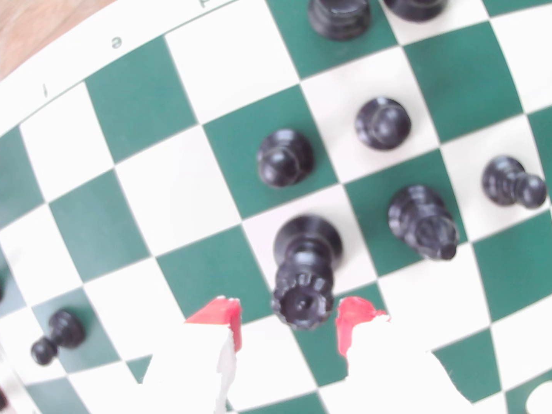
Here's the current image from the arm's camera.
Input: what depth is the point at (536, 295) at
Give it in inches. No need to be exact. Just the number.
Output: 6
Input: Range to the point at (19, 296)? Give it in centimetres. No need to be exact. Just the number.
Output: 19
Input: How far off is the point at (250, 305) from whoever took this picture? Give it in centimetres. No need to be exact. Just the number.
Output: 17
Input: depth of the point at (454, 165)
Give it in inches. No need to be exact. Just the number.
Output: 6
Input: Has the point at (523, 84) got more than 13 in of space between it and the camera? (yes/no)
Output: no
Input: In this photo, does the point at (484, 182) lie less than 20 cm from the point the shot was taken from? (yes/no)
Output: yes
